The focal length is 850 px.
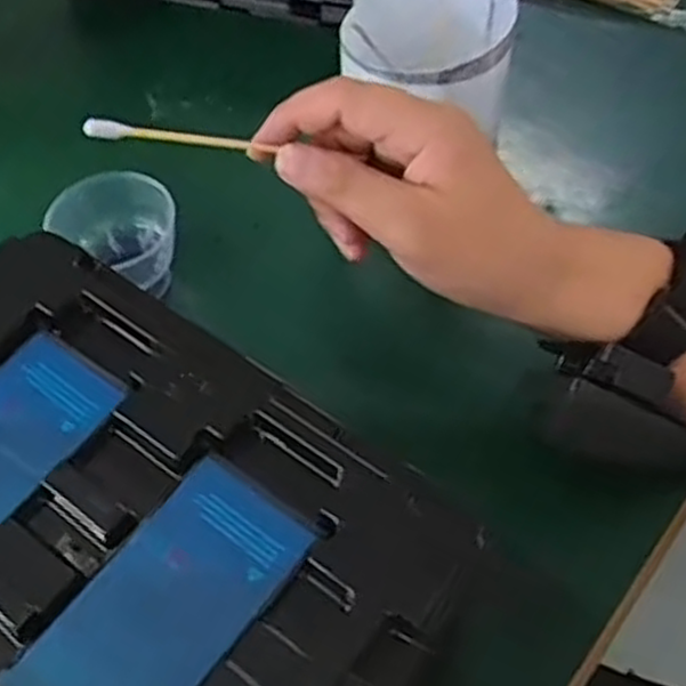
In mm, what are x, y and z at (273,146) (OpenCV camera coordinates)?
(-28, -78, 333)

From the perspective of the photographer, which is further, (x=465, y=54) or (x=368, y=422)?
(x=465, y=54)

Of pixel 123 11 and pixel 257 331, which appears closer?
pixel 257 331

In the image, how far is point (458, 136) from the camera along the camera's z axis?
0.320m

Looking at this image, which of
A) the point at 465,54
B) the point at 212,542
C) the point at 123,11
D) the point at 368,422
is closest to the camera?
the point at 212,542

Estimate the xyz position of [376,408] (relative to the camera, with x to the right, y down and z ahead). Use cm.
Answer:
(1.6, 3.2, 41.8)

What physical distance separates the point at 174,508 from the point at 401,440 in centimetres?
16.1

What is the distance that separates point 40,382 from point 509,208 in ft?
0.621

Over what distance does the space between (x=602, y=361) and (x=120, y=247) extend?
0.852 ft

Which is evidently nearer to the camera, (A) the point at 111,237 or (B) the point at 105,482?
(B) the point at 105,482

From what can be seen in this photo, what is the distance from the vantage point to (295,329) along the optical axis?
1.501 feet

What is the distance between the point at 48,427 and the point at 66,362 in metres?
0.027

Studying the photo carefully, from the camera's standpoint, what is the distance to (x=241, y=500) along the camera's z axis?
27.6 cm

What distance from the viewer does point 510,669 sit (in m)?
0.349

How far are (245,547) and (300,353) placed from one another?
7.77 inches

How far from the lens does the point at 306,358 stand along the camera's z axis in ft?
1.484

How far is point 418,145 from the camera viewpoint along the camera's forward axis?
12.60 inches

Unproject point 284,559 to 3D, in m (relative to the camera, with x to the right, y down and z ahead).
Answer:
(-0.018, 0.068, 0.264)

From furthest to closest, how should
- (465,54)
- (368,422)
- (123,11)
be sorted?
(123,11), (465,54), (368,422)

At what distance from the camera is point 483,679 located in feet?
1.148

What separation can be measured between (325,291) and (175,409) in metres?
0.164

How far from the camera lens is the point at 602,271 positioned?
34.9 cm

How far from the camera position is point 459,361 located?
1.293 ft
